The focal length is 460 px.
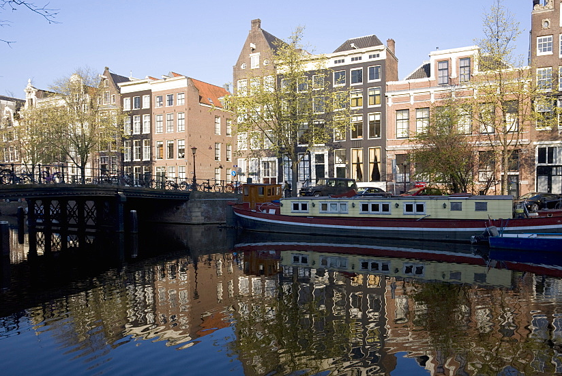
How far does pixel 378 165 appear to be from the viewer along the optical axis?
150ft

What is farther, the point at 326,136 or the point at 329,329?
the point at 326,136

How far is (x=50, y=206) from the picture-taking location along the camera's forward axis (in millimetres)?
42430

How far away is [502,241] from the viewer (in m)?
24.8

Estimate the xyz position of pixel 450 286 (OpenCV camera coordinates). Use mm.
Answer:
(6090, 3527, 16206)

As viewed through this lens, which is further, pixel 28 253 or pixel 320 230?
pixel 320 230

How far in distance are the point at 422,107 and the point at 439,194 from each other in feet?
38.6

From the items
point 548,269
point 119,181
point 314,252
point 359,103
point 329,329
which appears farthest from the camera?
point 359,103

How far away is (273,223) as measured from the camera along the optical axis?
113ft

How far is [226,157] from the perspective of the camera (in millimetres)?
59977

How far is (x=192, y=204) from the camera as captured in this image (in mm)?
42075

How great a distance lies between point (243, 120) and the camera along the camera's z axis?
4106 centimetres

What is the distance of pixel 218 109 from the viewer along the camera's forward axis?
5937 cm

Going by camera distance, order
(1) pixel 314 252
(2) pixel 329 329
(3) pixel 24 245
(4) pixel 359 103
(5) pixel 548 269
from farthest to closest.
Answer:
1. (4) pixel 359 103
2. (3) pixel 24 245
3. (1) pixel 314 252
4. (5) pixel 548 269
5. (2) pixel 329 329

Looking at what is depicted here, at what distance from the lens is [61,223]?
4003 cm

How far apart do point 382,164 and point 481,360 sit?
37087mm

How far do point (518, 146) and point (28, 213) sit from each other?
143ft

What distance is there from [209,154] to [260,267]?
38453mm

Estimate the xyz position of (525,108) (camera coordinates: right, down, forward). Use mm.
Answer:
(19546, -6377, 36267)

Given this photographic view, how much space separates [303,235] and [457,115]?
14903 mm

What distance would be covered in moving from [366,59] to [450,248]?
26203 millimetres

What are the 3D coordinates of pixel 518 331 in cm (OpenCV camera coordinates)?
(578, 348, 1091)
